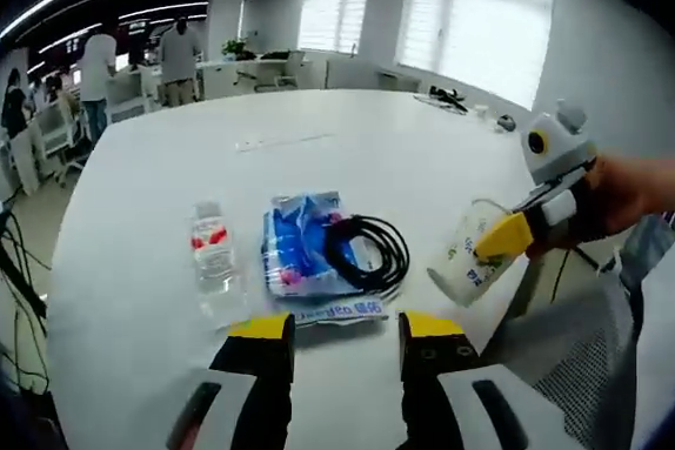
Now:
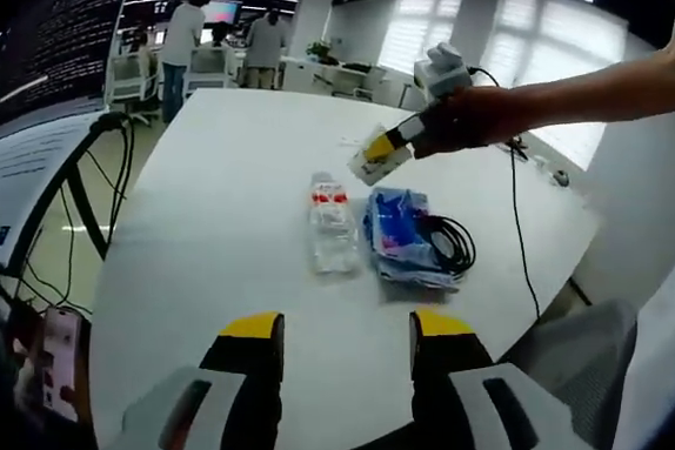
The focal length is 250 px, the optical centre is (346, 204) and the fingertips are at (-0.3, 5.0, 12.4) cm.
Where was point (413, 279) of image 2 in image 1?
[319, 320]
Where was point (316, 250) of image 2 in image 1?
[205, 306]
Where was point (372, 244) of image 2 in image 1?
[267, 283]
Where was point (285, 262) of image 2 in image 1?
[185, 324]
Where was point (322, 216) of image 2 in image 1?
[206, 262]
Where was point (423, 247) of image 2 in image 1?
[327, 275]
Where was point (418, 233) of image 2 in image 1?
[324, 251]
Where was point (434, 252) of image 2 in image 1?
[347, 273]
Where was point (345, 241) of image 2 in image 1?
[234, 287]
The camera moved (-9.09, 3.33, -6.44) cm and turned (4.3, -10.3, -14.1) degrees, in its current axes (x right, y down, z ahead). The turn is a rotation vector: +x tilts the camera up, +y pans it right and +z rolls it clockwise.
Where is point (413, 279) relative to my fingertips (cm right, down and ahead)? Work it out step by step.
Match in image 1: (319, 320)
Lens distortion: too large to triangulate
Estimated depth ≈ 27.7 cm
Right of the camera ≈ 7.8 cm
Down from the camera ≈ 8.7 cm
From the fingertips = (right, down, depth) - fingertips = (7.8, 8.7, 27.7) - (-0.3, 5.0, 12.4) = (8.1, 3.7, 15.3) cm
Between the fingers? no
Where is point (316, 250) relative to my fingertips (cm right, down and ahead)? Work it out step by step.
Match in image 1: (205, 306)
Lens distortion: too large to triangulate
Estimated depth ≈ 30.7 cm
Right of the camera = (x - centre x) × depth / focal length = (316 - 346) × 30.7 / 250 = -3.7 cm
Down from the camera = (y - centre y) × depth / focal length = (250 - 204) × 30.7 / 250 = 5.6 cm
From the fingertips = (right, down, depth) - fingertips = (-3.7, 5.6, 30.7) - (-0.3, 5.0, 12.4) = (-3.4, 0.6, 18.3) cm
Between the fingers? no
